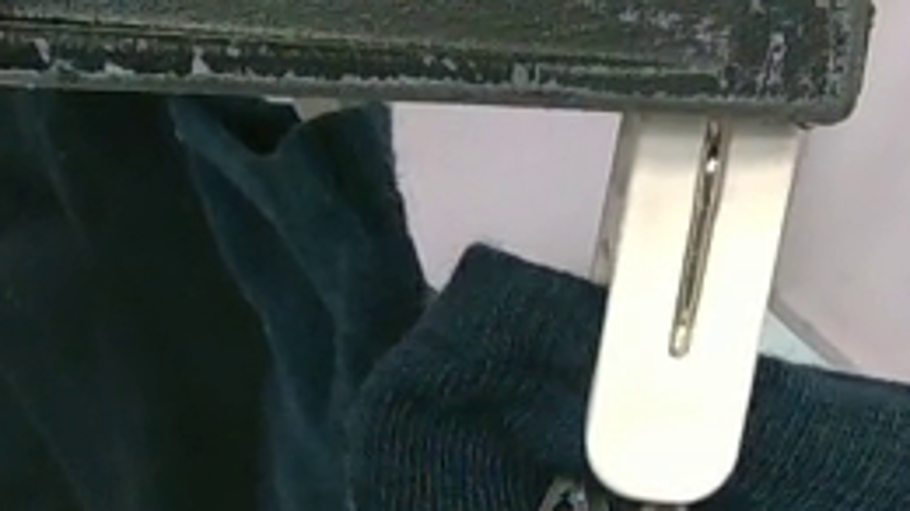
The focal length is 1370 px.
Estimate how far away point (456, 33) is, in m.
0.111
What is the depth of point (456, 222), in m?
0.790
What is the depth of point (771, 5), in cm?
11.7
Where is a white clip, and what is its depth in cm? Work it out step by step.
Location: (701, 187)
Edge pixels: (610, 293), (764, 324)
Size in the image = sqrt((764 - 610)^2 + (324 - 293)^2) = 157 px
Real size: about 1.5 cm
Distance from the camera = focal length * real size / size in the image = 1370 * 1.5 / 157 = 13.1 cm
